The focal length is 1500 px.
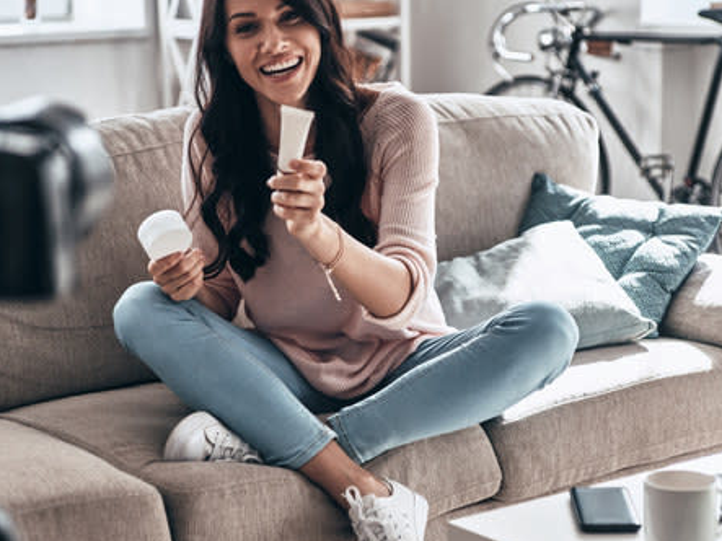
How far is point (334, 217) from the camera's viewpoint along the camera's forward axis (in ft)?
7.20

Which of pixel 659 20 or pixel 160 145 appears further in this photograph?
pixel 659 20

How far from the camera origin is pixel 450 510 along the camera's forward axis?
2.05 meters

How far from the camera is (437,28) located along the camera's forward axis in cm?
554

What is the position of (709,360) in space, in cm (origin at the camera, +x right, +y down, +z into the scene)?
(55, 14, 237)

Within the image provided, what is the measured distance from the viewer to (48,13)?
194 inches

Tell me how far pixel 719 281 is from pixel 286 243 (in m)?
0.79

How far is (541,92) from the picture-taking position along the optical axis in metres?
4.93

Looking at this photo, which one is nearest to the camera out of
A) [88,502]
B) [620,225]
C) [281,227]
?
[88,502]

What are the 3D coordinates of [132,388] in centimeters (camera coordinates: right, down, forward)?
(-35, 18, 233)

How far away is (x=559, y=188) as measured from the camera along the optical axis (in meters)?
2.75

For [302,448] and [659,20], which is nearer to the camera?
[302,448]

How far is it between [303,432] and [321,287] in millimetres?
321

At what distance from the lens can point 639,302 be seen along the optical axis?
2.52m

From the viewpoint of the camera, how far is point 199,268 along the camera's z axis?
6.85 ft

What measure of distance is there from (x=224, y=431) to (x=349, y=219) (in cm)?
40

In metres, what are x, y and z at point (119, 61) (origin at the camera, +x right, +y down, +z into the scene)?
(-0.78, -0.68, 4.84)

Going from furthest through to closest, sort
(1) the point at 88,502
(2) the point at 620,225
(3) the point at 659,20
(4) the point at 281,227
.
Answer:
1. (3) the point at 659,20
2. (2) the point at 620,225
3. (4) the point at 281,227
4. (1) the point at 88,502

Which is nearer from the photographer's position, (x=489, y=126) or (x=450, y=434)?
(x=450, y=434)

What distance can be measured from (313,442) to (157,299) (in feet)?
1.08

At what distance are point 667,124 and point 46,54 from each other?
1955 millimetres

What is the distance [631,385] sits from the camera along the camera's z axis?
7.38 ft

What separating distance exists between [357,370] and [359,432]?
0.70 ft
